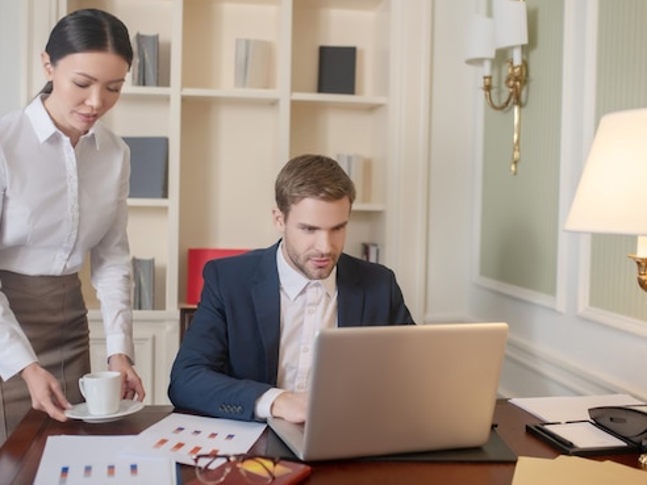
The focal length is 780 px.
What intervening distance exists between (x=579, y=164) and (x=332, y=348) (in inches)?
52.4

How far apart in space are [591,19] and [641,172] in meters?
1.03

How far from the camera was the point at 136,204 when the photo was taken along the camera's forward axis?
3.13 metres

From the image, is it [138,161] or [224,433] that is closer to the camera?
[224,433]

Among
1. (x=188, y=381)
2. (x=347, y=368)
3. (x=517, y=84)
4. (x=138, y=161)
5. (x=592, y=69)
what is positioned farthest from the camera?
(x=138, y=161)

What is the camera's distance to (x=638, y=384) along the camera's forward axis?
1999 mm

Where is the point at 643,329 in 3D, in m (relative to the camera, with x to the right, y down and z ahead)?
(0.78, 0.21, 1.94)

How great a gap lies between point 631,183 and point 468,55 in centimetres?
161

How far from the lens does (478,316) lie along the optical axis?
124 inches

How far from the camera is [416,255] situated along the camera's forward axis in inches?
128

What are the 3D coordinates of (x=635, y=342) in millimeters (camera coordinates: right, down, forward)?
(787, 252, 2001)

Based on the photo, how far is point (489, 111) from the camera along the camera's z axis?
3.03m

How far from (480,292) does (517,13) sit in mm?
1094

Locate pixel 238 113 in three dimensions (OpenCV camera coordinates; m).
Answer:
(-0.37, -0.56, 3.41)

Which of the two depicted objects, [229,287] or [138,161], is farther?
[138,161]

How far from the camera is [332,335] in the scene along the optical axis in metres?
1.24

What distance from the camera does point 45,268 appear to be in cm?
181

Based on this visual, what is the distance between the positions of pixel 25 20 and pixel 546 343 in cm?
226

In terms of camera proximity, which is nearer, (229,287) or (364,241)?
(229,287)

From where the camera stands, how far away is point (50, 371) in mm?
1876

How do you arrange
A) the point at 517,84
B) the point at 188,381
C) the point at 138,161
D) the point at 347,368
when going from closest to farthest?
the point at 347,368 → the point at 188,381 → the point at 517,84 → the point at 138,161

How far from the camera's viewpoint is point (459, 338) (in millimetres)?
1325

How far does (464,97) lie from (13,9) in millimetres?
1845
